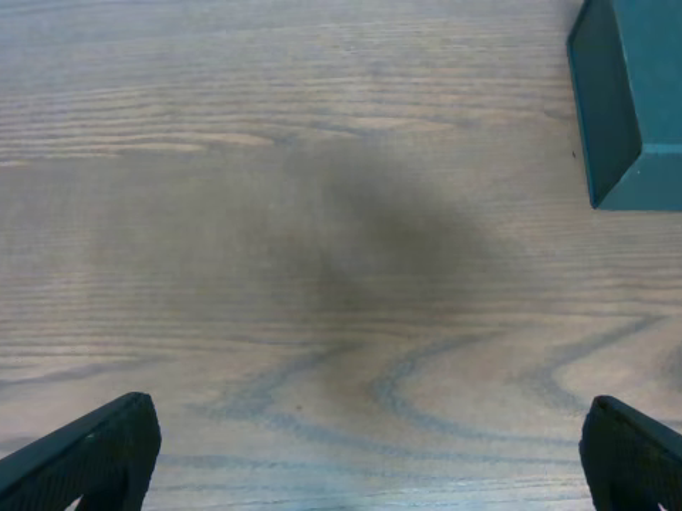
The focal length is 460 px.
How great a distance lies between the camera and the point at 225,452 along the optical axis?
1.027ft

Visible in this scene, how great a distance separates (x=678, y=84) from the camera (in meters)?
0.295

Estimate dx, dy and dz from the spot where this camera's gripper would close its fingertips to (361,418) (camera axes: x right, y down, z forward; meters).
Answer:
(0.010, 0.077, 0.218)

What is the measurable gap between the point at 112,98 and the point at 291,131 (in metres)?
0.177

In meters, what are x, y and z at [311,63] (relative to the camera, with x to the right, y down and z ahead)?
(-0.027, -0.182, 0.439)

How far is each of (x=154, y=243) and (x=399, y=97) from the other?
24.6 cm

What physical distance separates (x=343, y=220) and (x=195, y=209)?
0.404 feet

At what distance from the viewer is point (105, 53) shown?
1.527 ft

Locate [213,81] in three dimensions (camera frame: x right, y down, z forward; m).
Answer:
(-0.119, -0.164, 0.440)

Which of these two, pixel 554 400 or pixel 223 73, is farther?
pixel 223 73

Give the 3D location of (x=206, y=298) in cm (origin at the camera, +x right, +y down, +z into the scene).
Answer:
(-10.1, 3.3, 35.6)

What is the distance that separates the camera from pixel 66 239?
387 mm

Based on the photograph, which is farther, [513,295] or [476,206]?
[476,206]

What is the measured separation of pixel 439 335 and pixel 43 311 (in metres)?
0.301

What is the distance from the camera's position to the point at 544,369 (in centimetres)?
31.4

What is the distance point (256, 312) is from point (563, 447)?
23.2cm

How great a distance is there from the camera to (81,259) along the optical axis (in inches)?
14.90

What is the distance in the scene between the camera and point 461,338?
328mm

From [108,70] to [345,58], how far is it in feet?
0.755

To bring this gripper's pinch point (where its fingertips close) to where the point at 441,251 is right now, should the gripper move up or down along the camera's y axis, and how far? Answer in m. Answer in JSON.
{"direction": "up", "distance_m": 0.037}

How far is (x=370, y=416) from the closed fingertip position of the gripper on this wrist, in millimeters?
231

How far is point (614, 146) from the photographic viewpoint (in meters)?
0.324

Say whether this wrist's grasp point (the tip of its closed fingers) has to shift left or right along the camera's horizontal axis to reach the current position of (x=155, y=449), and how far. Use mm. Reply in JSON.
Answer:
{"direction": "left", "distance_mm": 44}

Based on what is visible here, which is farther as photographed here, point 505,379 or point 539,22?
point 539,22

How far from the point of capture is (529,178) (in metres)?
0.373

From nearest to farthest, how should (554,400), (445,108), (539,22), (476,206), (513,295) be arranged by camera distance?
1. (554,400)
2. (513,295)
3. (476,206)
4. (445,108)
5. (539,22)

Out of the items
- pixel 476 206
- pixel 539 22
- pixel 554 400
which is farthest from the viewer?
pixel 539 22
